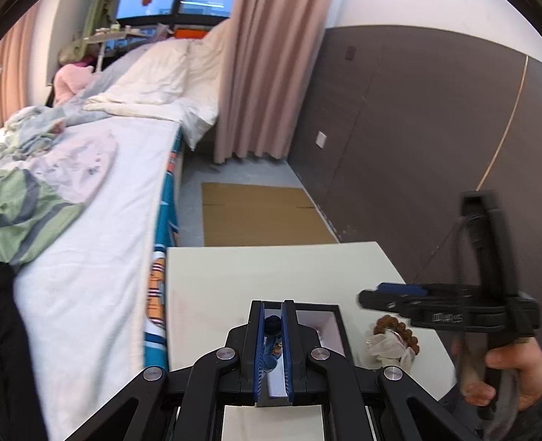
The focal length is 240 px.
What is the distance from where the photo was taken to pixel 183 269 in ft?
1.118

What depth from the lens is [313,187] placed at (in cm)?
155.0

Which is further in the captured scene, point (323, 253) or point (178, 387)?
point (323, 253)

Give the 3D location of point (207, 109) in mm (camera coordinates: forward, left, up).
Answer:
(1266, 373, 667)

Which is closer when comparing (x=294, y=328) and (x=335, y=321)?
(x=294, y=328)

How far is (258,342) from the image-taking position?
0.275 feet

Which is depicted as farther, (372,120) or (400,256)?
(372,120)

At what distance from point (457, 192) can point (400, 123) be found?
0.400 meters

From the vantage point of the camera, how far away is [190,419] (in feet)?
0.141

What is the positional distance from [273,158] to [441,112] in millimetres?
1371

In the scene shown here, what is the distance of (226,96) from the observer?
1.295 m

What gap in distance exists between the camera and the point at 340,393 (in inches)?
2.08

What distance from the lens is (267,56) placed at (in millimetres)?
1282

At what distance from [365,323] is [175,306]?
11.44 inches

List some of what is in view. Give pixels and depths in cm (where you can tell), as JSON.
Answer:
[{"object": "brown bead bracelet", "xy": [398, 325]}, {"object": "blue beaded strand", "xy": [271, 325]}, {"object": "bed", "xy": [112, 228], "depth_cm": 36.4}, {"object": "table", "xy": [269, 270], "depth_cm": 38.3}]

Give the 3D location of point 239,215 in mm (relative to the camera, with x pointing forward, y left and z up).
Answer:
(1246, 165, 28)

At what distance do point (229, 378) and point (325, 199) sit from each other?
140.3cm

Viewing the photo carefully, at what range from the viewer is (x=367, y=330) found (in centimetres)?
32.3
